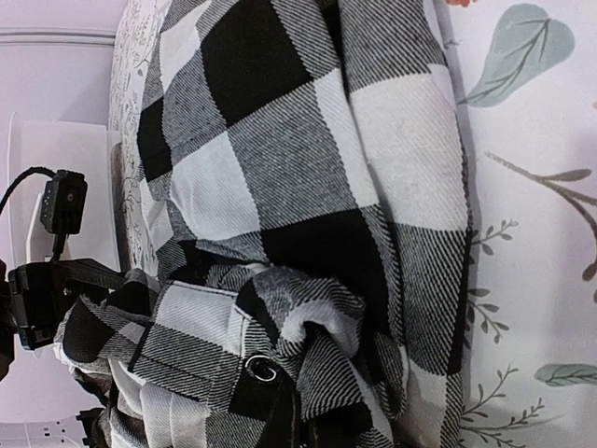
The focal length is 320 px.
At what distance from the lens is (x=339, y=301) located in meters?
0.085

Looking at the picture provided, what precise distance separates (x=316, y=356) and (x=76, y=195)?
0.821 ft

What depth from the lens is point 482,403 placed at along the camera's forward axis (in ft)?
0.230

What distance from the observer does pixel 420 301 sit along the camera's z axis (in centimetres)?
7.5

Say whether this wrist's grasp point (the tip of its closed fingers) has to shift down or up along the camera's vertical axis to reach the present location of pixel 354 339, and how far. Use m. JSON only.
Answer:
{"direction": "up", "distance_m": 0.020}

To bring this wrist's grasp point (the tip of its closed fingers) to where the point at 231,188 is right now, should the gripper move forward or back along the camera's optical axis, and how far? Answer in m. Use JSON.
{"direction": "forward", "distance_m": 0.020}

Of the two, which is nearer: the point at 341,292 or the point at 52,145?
the point at 341,292

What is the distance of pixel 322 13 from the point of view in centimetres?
7.9

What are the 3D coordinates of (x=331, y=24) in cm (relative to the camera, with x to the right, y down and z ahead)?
(0.9, -5.8, 8.0)

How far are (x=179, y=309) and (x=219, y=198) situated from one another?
0.149ft

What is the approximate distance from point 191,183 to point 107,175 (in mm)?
355

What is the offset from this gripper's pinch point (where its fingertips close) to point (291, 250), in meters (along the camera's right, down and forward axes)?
(-0.004, -0.043, 0.010)

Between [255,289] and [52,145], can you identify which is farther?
[52,145]

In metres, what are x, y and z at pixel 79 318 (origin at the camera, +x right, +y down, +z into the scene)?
(-0.105, 0.046, 0.122)

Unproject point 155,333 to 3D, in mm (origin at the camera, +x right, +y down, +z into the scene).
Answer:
(-57, 44, 111)

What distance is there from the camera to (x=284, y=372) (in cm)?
8.7

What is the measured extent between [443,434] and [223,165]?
4.61 inches

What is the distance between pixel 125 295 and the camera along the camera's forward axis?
194 mm

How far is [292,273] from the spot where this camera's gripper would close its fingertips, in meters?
0.037

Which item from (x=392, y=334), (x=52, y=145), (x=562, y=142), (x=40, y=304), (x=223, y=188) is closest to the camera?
(x=562, y=142)

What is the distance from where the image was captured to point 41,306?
18.3 cm

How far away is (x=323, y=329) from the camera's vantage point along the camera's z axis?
3.25 inches

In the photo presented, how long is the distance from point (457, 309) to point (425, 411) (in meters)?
0.035

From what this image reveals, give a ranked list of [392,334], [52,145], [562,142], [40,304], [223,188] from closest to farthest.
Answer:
[562,142] < [392,334] < [223,188] < [40,304] < [52,145]

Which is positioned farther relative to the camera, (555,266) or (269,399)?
(269,399)

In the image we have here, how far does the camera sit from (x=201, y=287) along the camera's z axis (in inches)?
4.51

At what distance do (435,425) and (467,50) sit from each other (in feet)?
0.343
